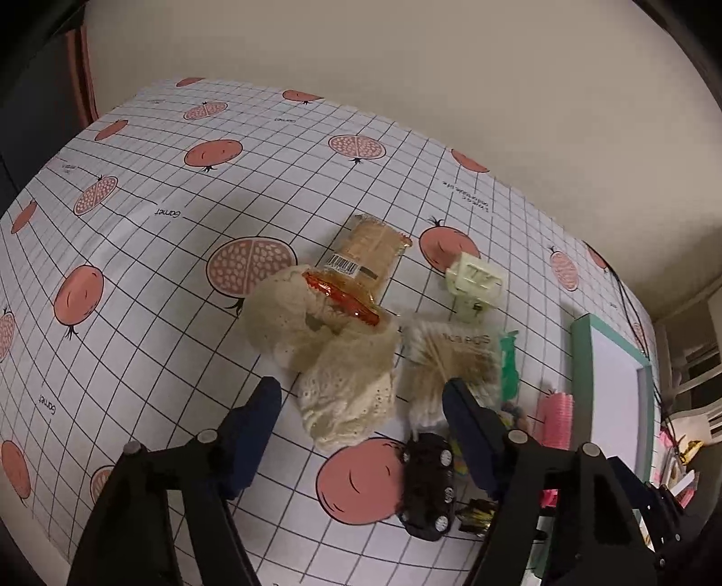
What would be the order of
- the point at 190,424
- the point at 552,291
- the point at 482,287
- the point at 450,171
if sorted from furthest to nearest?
the point at 450,171 > the point at 552,291 > the point at 482,287 > the point at 190,424

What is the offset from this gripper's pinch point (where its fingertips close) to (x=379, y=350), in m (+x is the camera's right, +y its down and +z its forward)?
(0.010, -0.013, 0.015)

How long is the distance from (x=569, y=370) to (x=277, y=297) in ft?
0.971

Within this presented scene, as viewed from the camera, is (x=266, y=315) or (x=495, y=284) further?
(x=495, y=284)

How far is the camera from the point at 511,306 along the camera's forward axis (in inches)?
9.77

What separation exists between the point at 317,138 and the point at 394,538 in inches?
16.16

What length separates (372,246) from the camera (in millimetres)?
200

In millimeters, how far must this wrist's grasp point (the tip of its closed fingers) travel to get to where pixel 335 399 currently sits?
15

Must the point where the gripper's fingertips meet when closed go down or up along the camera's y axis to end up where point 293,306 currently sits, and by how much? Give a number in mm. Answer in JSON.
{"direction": "up", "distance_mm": 37}

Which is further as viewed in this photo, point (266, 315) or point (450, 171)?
point (450, 171)

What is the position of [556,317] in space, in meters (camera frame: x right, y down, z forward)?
(0.226, 0.008, 0.261)

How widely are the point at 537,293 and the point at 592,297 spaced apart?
145mm

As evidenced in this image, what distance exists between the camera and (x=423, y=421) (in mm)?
157

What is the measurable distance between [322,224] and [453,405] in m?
0.190

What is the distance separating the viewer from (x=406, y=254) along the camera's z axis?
0.243 metres

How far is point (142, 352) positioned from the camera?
15.5 centimetres

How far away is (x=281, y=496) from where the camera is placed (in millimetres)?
141

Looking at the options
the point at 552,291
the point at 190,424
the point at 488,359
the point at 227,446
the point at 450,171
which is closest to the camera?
the point at 227,446

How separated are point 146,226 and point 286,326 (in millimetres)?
188

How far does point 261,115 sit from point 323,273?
307 mm

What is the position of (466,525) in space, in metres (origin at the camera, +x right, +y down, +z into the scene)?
(0.070, 0.142, 0.132)

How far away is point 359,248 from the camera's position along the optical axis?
193mm

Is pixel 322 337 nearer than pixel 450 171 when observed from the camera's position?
Yes

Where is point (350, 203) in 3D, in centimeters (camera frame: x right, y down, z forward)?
(-0.9, -10.4, 25.6)

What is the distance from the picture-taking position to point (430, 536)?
0.122 metres

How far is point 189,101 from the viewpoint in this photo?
0.997ft

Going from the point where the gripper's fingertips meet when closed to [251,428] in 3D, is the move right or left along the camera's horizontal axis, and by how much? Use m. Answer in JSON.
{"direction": "left", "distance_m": 0.035}
